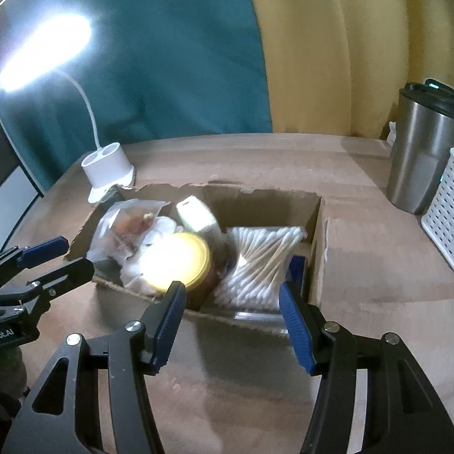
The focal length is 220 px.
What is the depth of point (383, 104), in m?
0.300
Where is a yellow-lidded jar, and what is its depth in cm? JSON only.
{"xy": [181, 257], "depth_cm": 16.6}
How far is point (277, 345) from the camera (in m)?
0.167
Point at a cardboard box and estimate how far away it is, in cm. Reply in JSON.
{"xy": [238, 205], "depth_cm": 21.3}
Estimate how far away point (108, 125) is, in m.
0.464
